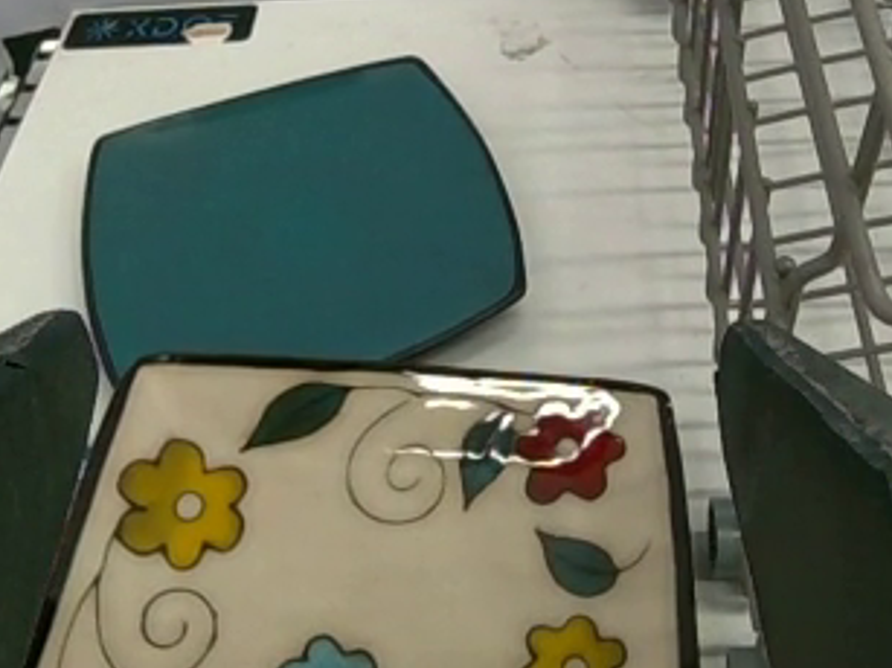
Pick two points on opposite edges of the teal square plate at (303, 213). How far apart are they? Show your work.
True size ≈ 18.6 cm
Edge pixels: (84, 282), (503, 186)
Apparent size = √((503 - 84)² + (282 - 186)²) = 430 px
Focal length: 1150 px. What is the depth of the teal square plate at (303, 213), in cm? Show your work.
Depth = focal length · true size / apparent size = 1150 · 18.6 / 430 = 49.7 cm
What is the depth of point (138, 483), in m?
0.408
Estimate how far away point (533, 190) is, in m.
0.528
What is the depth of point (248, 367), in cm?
43.5
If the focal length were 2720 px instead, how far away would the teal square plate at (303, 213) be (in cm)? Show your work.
Depth = focal length · true size / apparent size = 2720 · 18.6 / 430 = 117.7 cm
